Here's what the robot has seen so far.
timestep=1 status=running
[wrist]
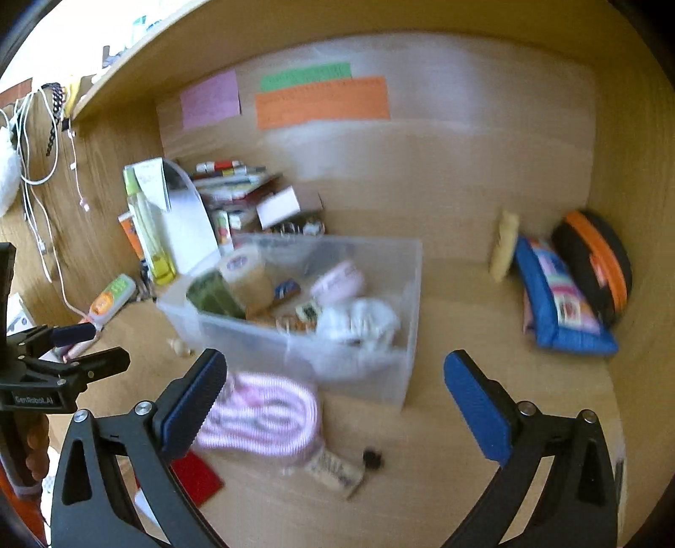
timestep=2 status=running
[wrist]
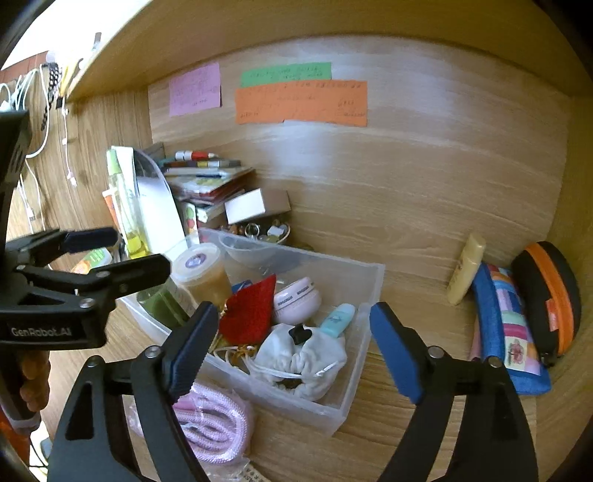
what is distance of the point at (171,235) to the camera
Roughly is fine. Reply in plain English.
As far as I can tell, the point at (171,235) is 338 mm from the camera.
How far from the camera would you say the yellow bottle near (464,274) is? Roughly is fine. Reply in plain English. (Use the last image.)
The yellow bottle near (464,274) lies at roughly 235 mm from the camera.
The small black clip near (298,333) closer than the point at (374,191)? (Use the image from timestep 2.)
Yes.
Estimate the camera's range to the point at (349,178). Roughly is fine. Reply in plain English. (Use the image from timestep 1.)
The distance between the camera and the point at (349,178) comes out to 371 mm.
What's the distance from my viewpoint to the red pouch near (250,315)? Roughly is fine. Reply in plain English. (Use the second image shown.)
The depth of the red pouch near (250,315) is 214 mm.
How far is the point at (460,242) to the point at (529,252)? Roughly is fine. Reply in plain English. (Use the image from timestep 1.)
Between the point at (460,242) and the point at (529,252), the distance is 115 mm.
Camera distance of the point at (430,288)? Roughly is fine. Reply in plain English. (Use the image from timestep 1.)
The point at (430,288) is at a depth of 333 mm.
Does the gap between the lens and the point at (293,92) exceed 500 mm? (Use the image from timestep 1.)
No.
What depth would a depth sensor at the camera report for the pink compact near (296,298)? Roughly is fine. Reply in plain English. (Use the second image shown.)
The depth of the pink compact near (296,298) is 216 mm.
